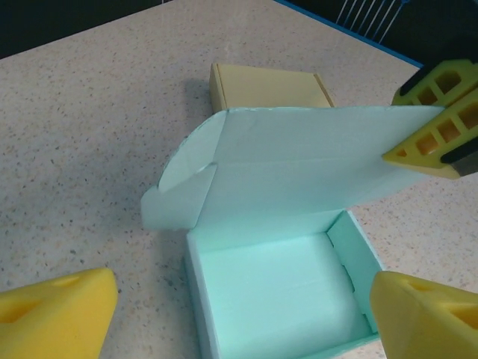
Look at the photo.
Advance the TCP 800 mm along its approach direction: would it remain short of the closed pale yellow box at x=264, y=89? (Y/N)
N
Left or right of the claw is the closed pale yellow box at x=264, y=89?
right
